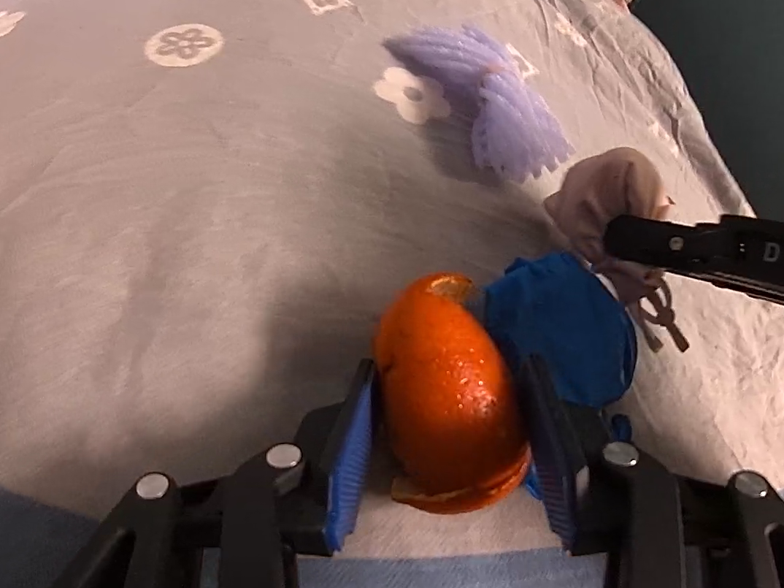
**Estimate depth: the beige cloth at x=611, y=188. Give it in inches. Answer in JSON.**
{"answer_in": 7.2}

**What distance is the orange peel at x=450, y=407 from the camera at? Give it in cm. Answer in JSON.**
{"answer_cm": 10.1}

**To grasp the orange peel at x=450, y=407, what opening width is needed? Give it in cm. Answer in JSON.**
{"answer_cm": 3.3}

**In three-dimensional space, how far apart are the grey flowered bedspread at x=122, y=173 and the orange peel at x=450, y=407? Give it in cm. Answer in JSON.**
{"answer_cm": 14.8}

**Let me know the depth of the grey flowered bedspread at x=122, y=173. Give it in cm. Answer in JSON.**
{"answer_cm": 13.7}

